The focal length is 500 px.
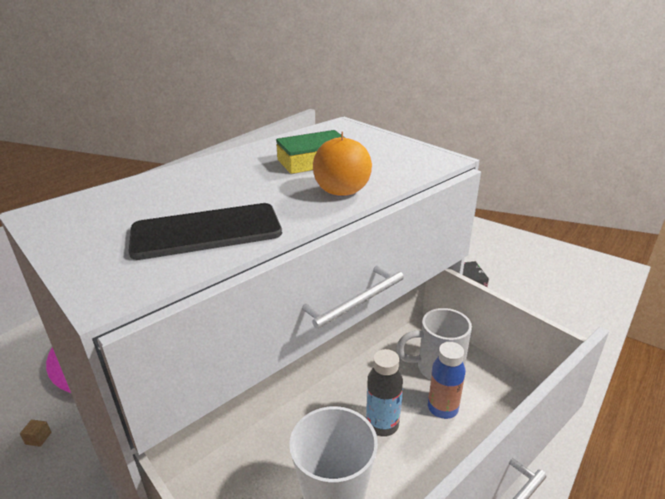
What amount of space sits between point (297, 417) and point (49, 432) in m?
0.463

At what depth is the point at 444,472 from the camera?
599 mm

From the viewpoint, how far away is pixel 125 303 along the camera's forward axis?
1.379ft

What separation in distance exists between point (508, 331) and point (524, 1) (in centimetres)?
238.1

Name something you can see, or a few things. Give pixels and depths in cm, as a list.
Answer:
- mug (431,343): 69.2 cm
- cup (333,453): 57.1 cm
- bottle (447,381): 63.0 cm
- block (35,432): 80.8 cm

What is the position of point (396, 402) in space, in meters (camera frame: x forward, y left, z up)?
(0.617, -0.079, -0.189)

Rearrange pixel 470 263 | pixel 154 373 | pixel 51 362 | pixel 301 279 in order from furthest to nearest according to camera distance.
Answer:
pixel 470 263 > pixel 51 362 > pixel 301 279 > pixel 154 373

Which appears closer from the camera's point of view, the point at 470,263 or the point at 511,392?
the point at 511,392

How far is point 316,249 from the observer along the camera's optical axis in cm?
51.2

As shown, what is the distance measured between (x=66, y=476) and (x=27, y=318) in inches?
17.86

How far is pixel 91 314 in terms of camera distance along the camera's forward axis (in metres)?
0.409

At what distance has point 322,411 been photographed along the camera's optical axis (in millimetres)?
543

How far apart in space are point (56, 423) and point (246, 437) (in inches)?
16.64

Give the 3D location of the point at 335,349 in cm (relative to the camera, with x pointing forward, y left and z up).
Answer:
(72.1, -0.4, -14.4)

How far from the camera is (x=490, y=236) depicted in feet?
4.509

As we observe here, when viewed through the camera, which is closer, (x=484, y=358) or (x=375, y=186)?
(x=375, y=186)

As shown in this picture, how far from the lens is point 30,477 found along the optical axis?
30.37 inches

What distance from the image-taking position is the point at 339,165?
0.550 meters
